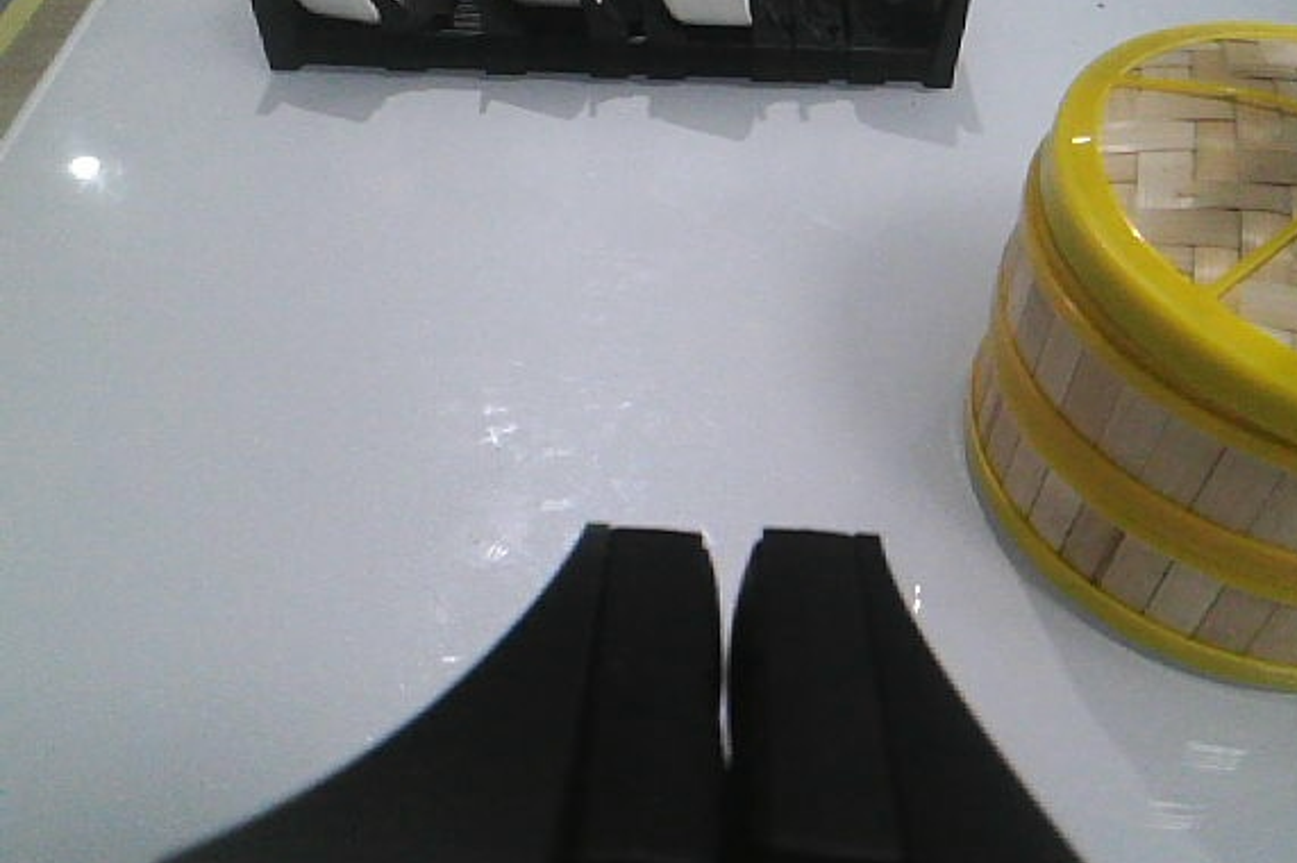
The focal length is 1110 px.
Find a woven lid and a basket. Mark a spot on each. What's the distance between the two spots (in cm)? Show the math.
Woven lid: at (1234, 223), depth ≈ 35.1 cm
Basket: at (1214, 394), depth ≈ 33.1 cm
Difference across the image ≈ 5.5 cm
Depth difference = 35.1 - 33.1 = 2.0 cm
Distance = sqrt(difference across the image^2 + depth difference^2) = sqrt(5.5^2 + 2.0^2) = 5.9 cm
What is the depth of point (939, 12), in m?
0.637
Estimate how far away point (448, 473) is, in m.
0.461
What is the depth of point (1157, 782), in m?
0.384
